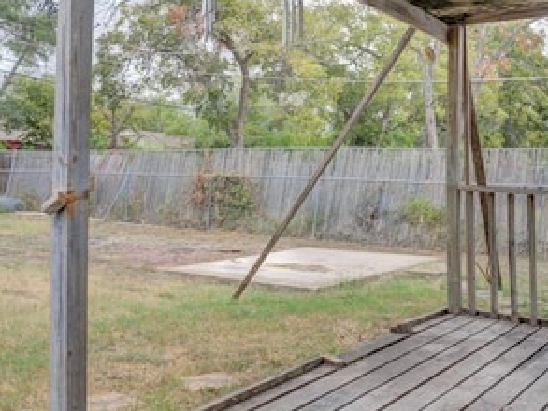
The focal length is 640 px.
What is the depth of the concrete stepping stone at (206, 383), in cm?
302.1
